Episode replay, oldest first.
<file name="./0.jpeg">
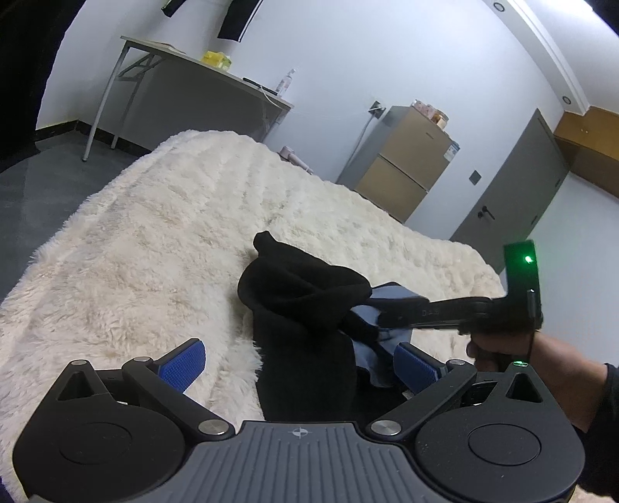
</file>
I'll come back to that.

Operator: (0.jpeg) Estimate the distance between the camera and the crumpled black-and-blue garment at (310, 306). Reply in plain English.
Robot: It's about 29.4 cm away.
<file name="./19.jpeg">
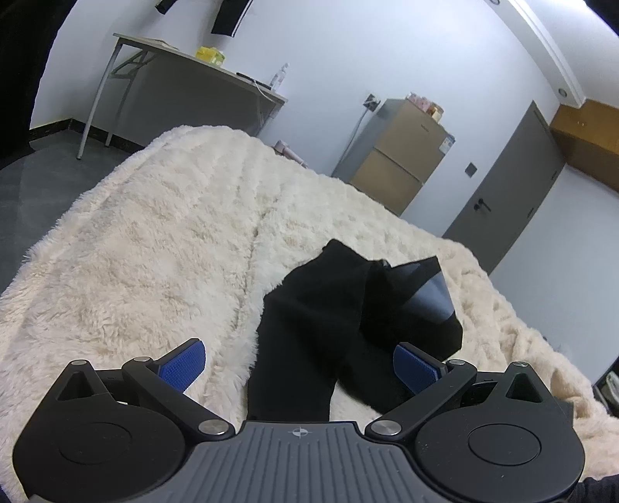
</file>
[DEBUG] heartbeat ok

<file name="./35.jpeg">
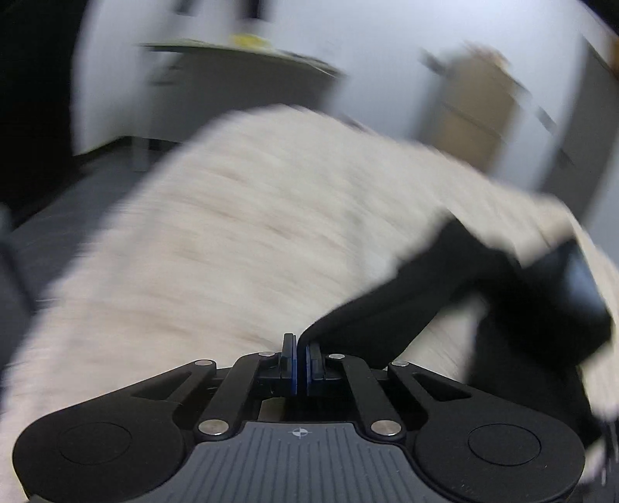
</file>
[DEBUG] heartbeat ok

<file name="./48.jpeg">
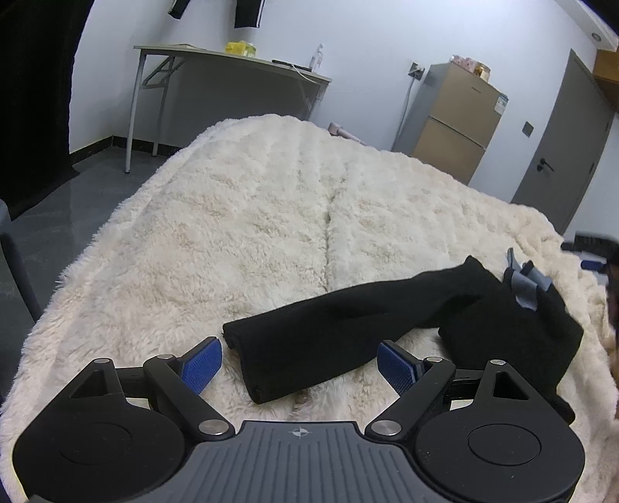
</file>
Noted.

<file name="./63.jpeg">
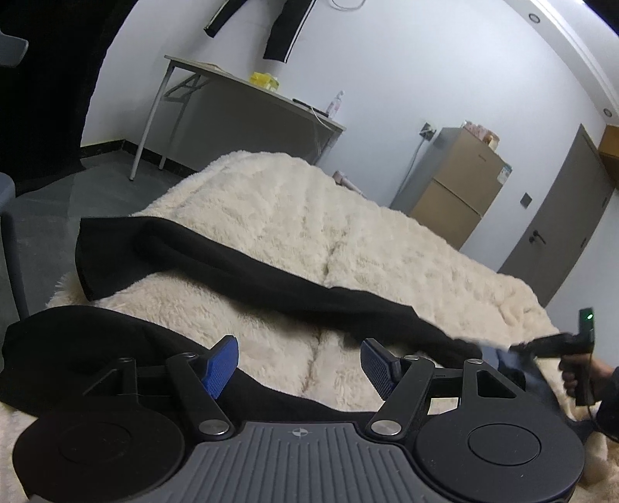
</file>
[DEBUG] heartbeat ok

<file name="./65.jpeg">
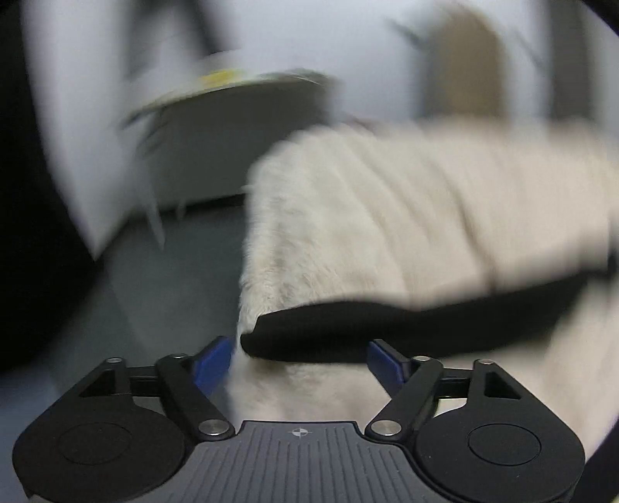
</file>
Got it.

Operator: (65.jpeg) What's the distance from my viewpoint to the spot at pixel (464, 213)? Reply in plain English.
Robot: Its depth is about 32.4 cm.
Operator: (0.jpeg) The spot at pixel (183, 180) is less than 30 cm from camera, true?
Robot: no
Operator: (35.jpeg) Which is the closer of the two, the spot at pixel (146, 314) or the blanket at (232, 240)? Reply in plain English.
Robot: The spot at pixel (146, 314) is closer.
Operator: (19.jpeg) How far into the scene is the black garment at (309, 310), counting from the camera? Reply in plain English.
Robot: Maybe 33.6 cm.
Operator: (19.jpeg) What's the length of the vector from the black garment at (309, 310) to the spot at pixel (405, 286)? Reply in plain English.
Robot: I'd say 12.6 cm.
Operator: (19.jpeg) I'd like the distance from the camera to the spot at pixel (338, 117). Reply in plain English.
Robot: I'd estimate 156.2 cm.
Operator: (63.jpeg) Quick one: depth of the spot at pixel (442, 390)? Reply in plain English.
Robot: Its depth is about 8.8 cm.
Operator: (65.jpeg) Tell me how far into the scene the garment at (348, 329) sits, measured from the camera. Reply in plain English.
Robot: About 19.7 cm from the camera.
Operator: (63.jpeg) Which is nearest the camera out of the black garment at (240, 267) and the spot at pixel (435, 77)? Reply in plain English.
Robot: The nearer one is the black garment at (240, 267).
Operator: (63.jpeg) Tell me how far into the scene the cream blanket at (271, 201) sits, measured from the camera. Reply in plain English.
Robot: Close to 48.4 cm.
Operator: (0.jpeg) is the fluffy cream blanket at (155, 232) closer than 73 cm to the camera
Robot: yes
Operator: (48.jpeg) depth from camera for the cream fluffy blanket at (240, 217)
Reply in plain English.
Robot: Roughly 30.8 cm.
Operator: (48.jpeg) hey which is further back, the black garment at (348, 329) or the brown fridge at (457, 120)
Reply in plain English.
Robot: Looks like the brown fridge.
